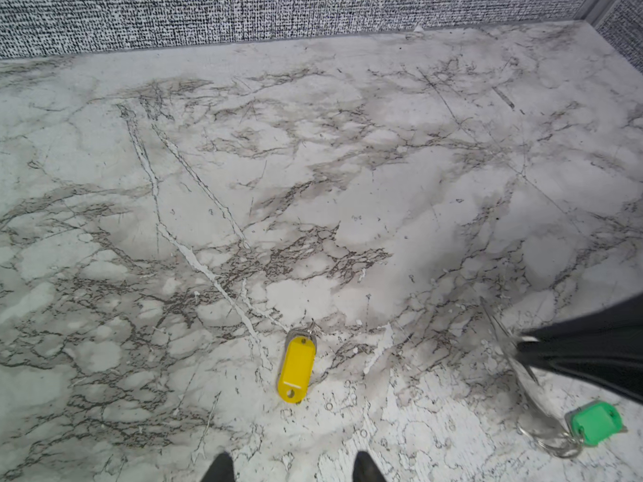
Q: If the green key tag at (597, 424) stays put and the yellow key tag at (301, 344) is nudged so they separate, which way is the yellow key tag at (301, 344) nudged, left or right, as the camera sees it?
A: left
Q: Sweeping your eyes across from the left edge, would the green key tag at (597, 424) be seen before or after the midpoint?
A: after
